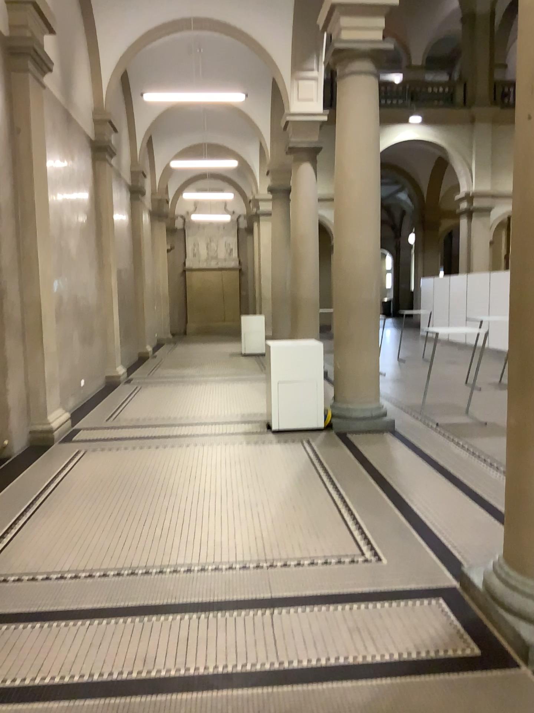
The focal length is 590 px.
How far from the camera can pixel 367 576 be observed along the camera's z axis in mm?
3232

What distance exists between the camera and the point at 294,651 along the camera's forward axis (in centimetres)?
258

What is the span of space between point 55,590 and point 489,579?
7.30 ft

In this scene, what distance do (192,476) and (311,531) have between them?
4.78ft

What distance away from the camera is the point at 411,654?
2523 mm

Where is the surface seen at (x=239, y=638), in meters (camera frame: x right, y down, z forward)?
(-0.12, 1.31, 2.69)

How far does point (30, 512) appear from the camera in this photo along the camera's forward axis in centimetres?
422

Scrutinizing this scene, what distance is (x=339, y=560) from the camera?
3438mm

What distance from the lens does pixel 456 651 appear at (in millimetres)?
2523

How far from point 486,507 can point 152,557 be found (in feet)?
7.67

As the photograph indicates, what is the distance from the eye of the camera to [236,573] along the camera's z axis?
10.8 feet

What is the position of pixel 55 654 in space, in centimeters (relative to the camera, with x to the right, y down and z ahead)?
(-92, 134, 259)

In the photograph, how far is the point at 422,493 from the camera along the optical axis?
4.46 m

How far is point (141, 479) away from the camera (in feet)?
16.1

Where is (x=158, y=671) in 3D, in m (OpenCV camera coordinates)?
(-0.45, 1.34, 2.46)
